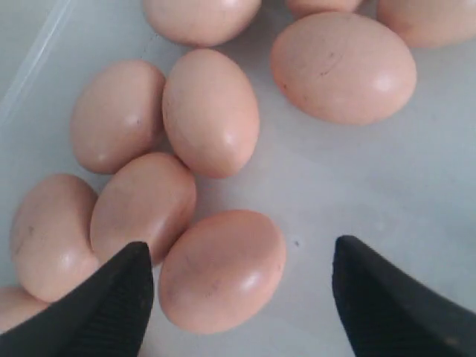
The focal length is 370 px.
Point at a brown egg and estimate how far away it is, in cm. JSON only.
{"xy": [222, 271], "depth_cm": 13.6}
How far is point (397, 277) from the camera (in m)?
0.090
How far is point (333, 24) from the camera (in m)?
0.139
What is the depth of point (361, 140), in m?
0.175
